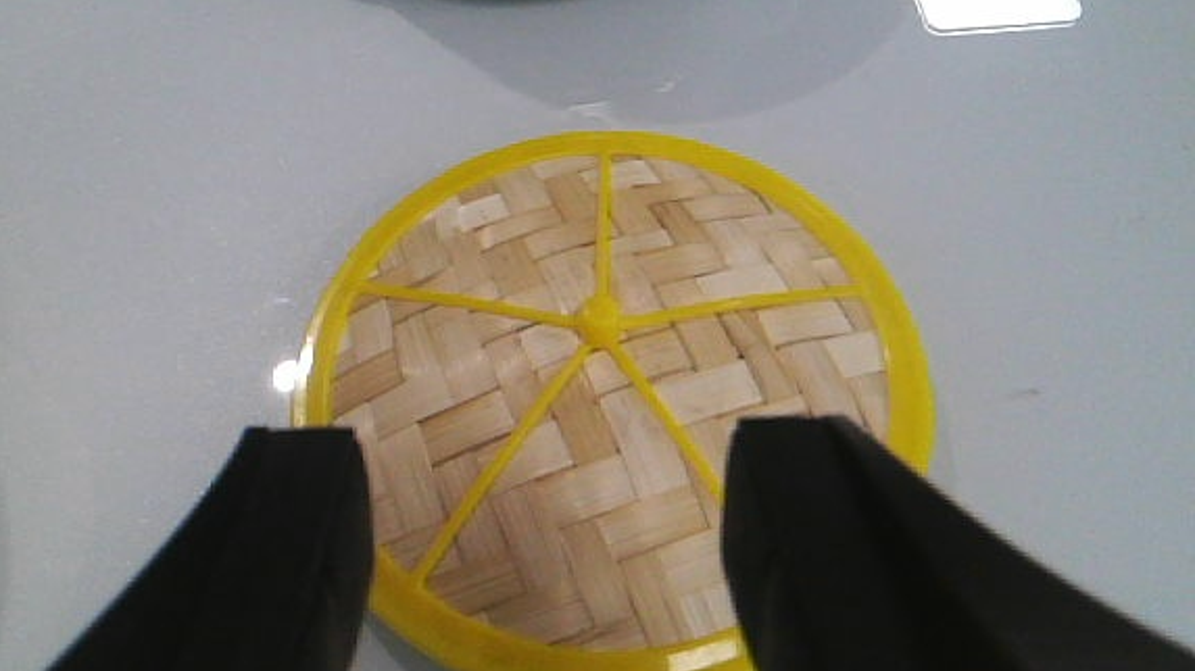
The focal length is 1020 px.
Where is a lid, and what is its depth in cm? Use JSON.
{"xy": [610, 411], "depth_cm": 33.9}
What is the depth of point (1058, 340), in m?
0.38
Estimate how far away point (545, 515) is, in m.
0.33
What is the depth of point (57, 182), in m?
0.46
